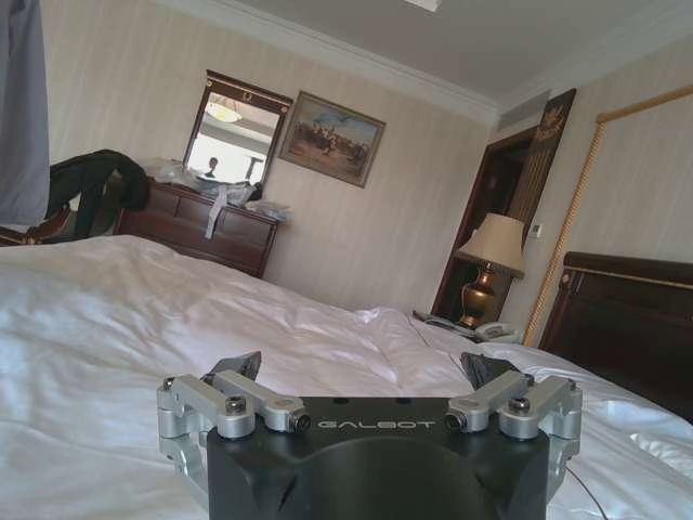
How far away from the viewer does the surface at [470, 140] sit in m? Just the number. 3.9
How far does the surface at [655, 89] sit from the surface at [470, 140] in m? Just the number. 1.9
whether the surface at [102, 183] is farther from the viewer than the surface at [246, 207]
Answer yes or no. no
